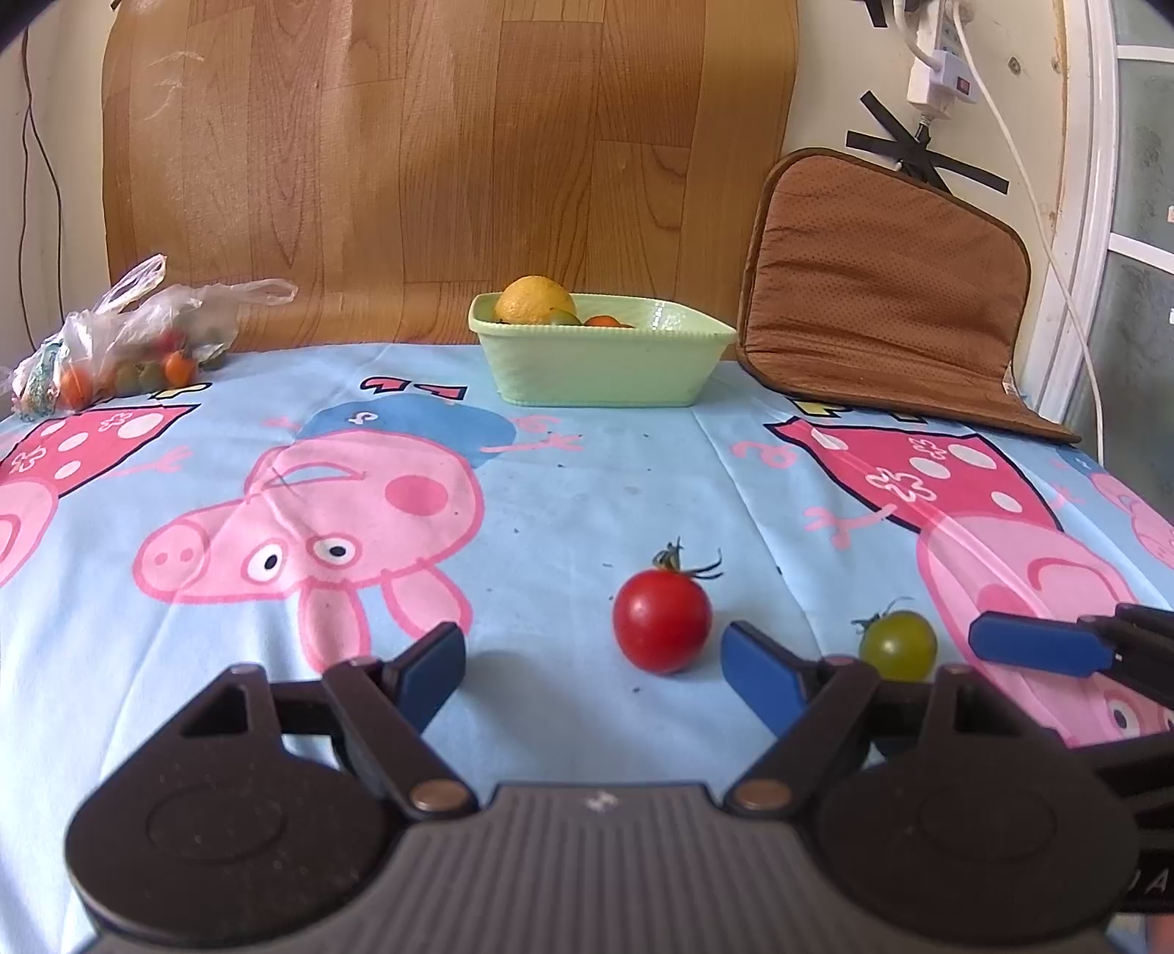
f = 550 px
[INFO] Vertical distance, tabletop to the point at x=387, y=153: 173 mm.
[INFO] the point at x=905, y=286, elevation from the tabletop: 91 mm.
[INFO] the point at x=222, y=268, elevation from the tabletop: 77 mm.
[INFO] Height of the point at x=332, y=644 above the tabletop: 0 mm.
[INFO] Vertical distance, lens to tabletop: 125 mm.
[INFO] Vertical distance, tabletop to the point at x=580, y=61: 259 mm.
